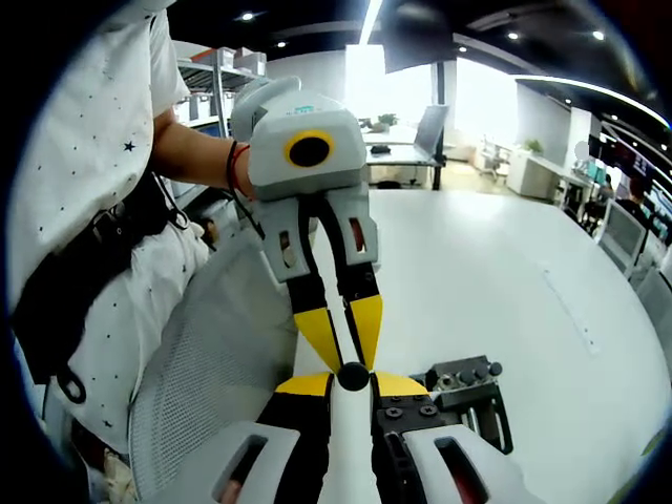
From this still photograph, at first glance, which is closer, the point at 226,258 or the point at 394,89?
the point at 226,258

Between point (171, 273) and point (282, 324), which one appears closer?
point (171, 273)

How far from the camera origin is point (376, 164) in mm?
780

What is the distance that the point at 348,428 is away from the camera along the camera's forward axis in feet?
0.740

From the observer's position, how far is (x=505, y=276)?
41.4cm

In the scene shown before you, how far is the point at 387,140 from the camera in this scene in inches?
87.77

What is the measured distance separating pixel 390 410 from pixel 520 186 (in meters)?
3.989

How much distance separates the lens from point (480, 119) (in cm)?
325.0

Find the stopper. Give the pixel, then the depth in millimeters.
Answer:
(354, 376), 118 millimeters

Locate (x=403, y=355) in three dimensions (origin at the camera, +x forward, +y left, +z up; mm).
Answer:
(305, -85, -132)

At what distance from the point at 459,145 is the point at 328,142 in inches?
195.05

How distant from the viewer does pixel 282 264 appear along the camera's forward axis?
137 mm

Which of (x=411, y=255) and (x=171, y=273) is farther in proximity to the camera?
(x=411, y=255)

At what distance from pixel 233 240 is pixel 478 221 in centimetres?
66.7

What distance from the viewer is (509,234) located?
546 millimetres

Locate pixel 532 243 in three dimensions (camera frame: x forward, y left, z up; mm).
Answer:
(513, -581, 73)

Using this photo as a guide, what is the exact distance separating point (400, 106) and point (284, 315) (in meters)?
4.553

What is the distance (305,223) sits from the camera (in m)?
0.156
